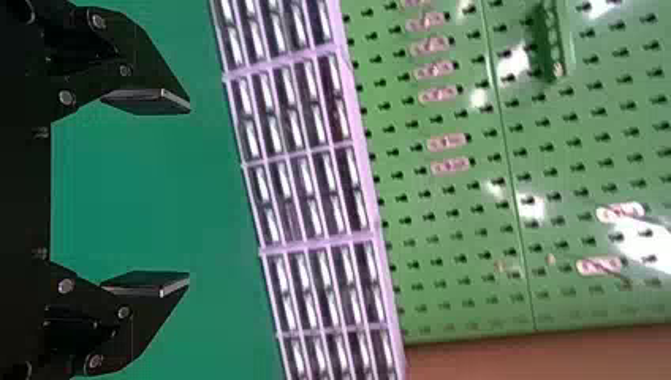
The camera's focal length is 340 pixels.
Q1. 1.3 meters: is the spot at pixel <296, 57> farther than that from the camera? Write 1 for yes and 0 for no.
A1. 0

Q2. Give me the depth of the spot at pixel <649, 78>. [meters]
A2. 0.627 meters

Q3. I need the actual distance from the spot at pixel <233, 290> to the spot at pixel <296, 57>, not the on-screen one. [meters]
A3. 0.407 meters

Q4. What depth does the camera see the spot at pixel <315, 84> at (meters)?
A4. 0.589 meters

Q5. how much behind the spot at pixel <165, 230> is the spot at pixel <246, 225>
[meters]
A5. 0.186 meters

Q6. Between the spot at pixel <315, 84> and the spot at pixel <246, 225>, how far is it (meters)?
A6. 0.277 meters

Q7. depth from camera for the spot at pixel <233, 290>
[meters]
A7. 0.545 meters

